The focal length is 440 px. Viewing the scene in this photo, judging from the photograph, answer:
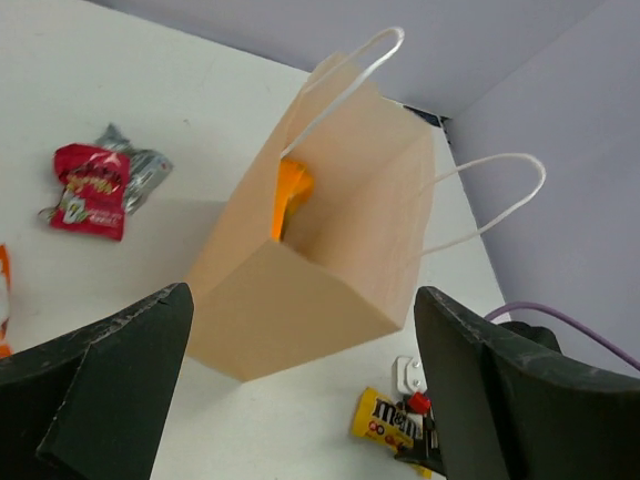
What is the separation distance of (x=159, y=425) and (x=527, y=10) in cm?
88.5

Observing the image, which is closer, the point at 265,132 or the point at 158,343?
the point at 158,343

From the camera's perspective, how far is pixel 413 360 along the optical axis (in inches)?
25.35

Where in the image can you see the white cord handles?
(542, 173)

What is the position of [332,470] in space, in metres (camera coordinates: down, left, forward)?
(0.272, -0.014, 0.506)

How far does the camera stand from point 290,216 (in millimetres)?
480

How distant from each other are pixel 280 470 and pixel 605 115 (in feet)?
2.547

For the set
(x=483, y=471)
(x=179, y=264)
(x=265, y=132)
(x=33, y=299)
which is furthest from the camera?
(x=265, y=132)

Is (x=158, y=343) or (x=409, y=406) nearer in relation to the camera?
(x=158, y=343)

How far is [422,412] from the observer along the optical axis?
1.873 ft

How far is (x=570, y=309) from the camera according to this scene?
0.793 m

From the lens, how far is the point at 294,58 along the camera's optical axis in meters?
0.771

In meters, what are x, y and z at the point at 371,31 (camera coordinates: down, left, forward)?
(-0.356, -0.087, 0.745)

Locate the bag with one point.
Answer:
(325,264)

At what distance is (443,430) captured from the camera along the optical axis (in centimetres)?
11.5

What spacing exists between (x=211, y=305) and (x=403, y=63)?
0.662m

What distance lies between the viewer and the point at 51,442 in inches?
2.87

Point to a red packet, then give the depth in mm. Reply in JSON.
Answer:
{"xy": [90, 189], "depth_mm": 465}

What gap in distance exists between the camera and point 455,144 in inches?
40.10

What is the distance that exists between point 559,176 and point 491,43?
0.925 ft
